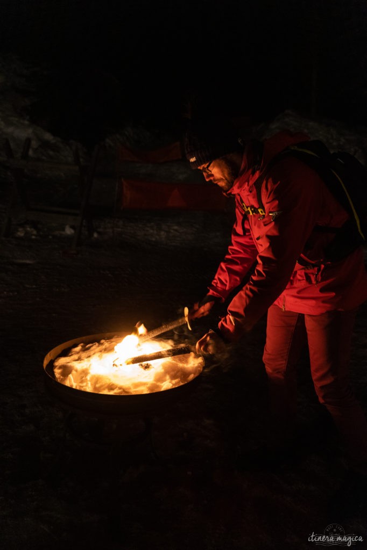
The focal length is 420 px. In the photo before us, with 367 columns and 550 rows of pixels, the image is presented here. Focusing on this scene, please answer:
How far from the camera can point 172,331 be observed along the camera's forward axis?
5.10 m

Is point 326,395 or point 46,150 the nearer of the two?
point 326,395

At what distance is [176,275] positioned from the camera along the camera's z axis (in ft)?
23.2

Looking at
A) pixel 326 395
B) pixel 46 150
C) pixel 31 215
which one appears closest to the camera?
pixel 326 395

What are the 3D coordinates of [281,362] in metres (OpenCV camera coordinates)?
(0.67, 0.60, 2.89)

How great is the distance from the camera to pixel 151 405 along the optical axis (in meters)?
2.20

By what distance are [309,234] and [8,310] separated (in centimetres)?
438

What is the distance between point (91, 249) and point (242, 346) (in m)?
4.37

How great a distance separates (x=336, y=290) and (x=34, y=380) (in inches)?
115

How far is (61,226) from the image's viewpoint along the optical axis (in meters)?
9.55

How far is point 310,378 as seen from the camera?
4176 mm

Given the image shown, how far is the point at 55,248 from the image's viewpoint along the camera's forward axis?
317 inches

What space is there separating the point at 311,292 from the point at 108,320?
336 centimetres

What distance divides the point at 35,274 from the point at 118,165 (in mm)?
4359

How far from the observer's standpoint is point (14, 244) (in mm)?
8070

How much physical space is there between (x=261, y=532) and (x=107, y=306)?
3.73 m

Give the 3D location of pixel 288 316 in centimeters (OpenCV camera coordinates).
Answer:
(69, 27, 275)

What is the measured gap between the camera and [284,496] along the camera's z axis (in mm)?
2762

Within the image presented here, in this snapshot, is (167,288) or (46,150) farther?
(46,150)

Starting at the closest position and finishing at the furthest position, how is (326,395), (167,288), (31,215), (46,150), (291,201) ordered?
(291,201), (326,395), (167,288), (31,215), (46,150)

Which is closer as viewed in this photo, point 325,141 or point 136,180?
point 136,180

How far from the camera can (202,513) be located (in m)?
2.62

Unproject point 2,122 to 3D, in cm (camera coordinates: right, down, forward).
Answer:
(-829, -701, 1925)
